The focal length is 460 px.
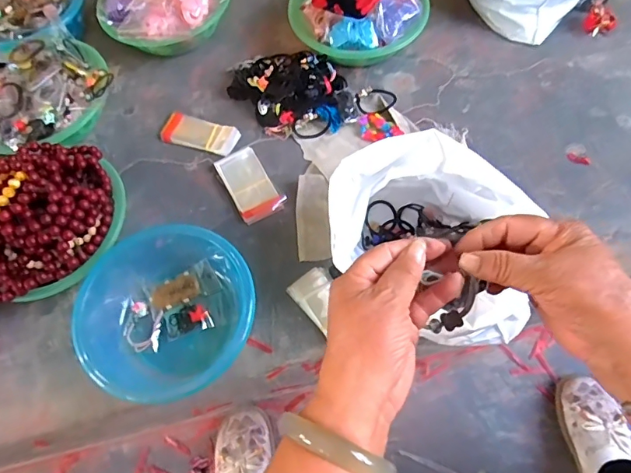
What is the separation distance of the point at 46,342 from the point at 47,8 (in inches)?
22.81

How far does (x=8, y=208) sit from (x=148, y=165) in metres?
0.228

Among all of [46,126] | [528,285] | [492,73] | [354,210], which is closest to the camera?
[528,285]

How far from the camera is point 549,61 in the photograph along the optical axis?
32.33 inches

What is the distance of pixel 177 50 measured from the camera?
88.7cm

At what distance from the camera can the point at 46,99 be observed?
28.98 inches

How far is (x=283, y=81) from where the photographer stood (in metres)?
0.758

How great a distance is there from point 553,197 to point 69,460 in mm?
869

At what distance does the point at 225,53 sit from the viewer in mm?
876

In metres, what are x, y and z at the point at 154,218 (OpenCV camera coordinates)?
(-0.248, -0.027, 0.719)

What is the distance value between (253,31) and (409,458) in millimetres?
817

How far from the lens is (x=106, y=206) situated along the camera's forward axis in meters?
0.648

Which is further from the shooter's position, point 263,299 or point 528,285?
point 263,299

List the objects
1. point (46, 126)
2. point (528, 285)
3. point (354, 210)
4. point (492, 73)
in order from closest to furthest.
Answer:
point (528, 285)
point (354, 210)
point (46, 126)
point (492, 73)

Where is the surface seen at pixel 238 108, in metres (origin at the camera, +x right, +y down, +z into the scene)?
(-0.134, -0.223, 0.810)

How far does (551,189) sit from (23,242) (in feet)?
2.427

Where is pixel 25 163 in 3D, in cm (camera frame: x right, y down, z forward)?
(-38.1, -9.6, 61.5)

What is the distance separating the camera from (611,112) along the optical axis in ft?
2.503

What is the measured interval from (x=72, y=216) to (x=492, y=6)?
0.780 m

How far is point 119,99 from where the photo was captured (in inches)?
33.15

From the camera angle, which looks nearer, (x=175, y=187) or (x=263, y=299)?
(x=263, y=299)

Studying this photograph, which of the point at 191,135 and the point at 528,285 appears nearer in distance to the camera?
the point at 528,285

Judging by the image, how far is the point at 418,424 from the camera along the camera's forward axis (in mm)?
760
